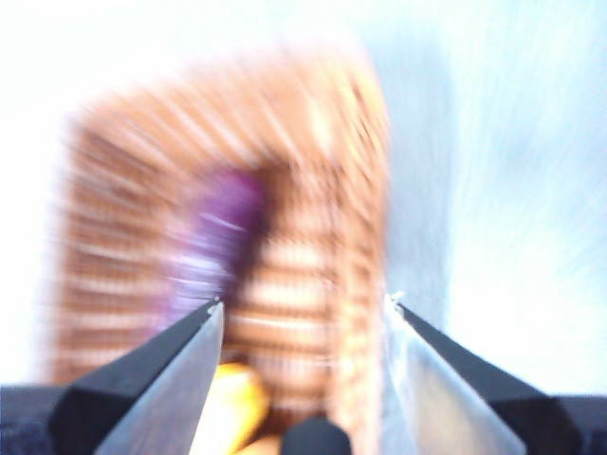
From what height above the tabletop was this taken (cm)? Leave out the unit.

23.0

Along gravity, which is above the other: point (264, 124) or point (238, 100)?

point (238, 100)

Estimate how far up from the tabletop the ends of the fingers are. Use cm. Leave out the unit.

10.5

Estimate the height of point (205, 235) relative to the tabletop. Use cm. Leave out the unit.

5.4

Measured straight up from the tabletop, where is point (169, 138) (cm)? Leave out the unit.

3.0

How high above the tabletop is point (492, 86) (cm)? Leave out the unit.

0.0

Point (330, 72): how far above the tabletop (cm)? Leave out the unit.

6.1

